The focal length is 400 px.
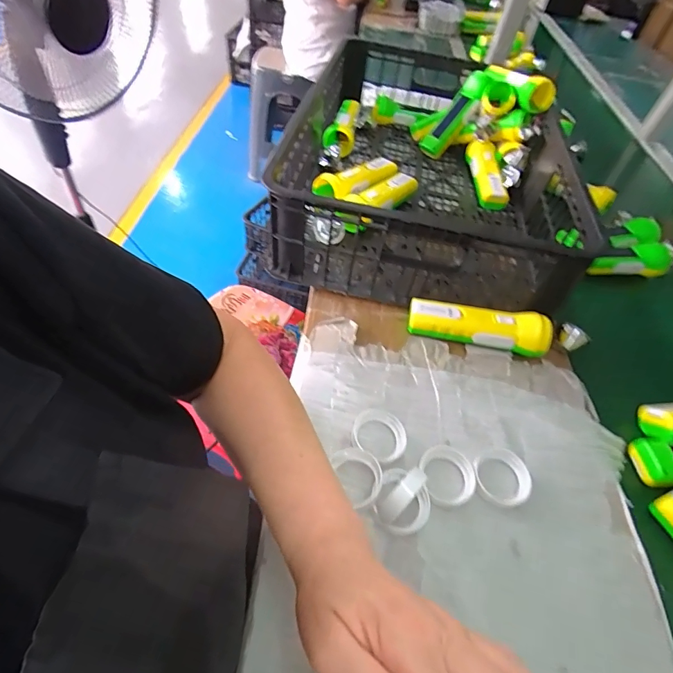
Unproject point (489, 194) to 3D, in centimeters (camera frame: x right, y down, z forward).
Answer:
(24.4, -22.6, 64.0)

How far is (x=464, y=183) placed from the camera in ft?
2.281

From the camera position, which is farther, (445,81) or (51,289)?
(445,81)

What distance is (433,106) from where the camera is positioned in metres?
0.778

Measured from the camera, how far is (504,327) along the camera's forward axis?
1.523 ft

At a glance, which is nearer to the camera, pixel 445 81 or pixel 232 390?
pixel 232 390

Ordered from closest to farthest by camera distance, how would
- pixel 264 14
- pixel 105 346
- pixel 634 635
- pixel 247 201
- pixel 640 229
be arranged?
pixel 105 346 → pixel 634 635 → pixel 640 229 → pixel 264 14 → pixel 247 201

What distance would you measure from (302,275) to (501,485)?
0.332m

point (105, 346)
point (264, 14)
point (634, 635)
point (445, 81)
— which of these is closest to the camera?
point (105, 346)

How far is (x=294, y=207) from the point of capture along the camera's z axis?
0.442 metres

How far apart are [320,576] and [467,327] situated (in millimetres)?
328

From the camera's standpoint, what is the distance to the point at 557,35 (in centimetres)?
93.7

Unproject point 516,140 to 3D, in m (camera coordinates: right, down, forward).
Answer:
(0.291, -0.318, 0.651)

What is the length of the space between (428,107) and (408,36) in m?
0.467

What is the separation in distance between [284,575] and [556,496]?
26.0 centimetres

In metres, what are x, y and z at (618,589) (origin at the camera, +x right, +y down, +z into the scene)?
(0.231, 0.207, 0.329)

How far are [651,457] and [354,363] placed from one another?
307mm

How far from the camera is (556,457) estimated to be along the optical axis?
1.324ft

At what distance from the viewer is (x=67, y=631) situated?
147 millimetres

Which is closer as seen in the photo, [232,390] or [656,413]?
[232,390]

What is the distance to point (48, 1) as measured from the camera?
0.565 metres

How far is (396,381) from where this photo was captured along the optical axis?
45.3 cm

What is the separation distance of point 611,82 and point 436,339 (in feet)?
3.005
